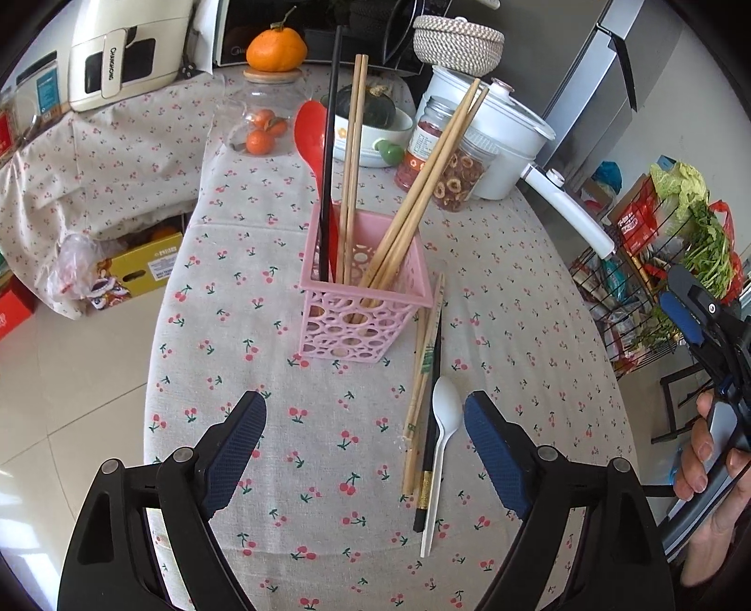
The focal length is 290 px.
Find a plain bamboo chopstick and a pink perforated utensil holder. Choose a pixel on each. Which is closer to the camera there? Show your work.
Plain bamboo chopstick: pixel (353, 176), depth ≈ 17.4 cm
Pink perforated utensil holder: pixel (327, 336), depth ≈ 20.4 cm
Compare the depths: 17.4 < 20.4
Closer: plain bamboo chopstick
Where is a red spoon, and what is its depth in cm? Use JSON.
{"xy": [311, 115], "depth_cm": 14.9}
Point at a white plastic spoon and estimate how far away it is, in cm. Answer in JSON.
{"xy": [447, 403], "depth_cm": 22.8}
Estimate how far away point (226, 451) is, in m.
0.074
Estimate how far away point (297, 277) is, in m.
0.269
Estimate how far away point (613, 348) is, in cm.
45.2
